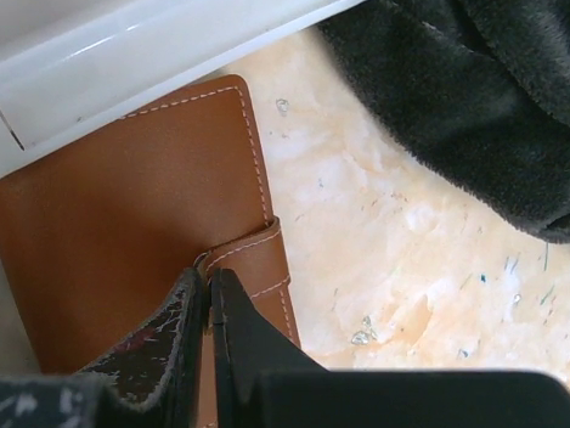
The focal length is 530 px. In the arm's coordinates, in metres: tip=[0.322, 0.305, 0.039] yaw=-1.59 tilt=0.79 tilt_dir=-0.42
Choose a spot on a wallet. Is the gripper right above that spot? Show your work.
Wallet: at (142, 200)
Spot straight below the gripper: (186, 257)
Offset right in the picture: about -0.017 m
Offset up in the picture: about 0.022 m
Picture right, in the arm's axes = (cos(yaw), sin(yaw)) = (cos(-1.59), sin(-1.59)) = (-0.019, -1.000)
Picture up, in the arm's axes = (-sin(yaw), cos(yaw)) = (1.000, -0.019)
Move = offset right * picture right + offset up * picture up = -0.017 * (-0.019, -1.000) + 0.022 * (1.000, -0.019) = (0.022, 0.017) m
Target = tip + move = (0.322, 0.305) + (0.022, 0.017) = (0.344, 0.322) m
Length of the move = sqrt(0.022^2 + 0.017^2) = 0.028 m
Lined up (within 0.02 m)? 0.028 >= 0.02, so no
